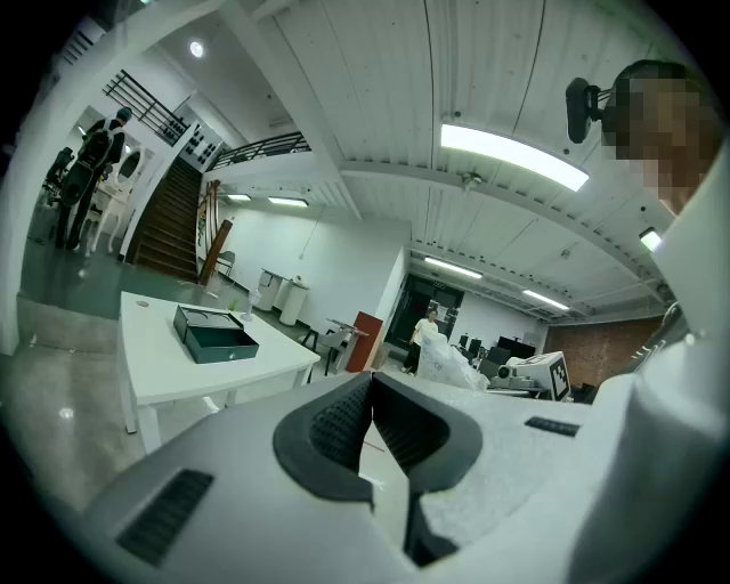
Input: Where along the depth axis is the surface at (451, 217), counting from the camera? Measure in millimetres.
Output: 2431 millimetres
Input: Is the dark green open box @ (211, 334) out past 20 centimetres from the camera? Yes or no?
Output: yes
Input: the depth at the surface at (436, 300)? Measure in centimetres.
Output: 463.5 centimetres
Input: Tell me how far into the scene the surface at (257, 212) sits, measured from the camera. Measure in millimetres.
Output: 4041 millimetres
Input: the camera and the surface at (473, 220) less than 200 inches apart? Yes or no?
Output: yes
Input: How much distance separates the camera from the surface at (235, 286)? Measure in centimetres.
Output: 347.8 centimetres
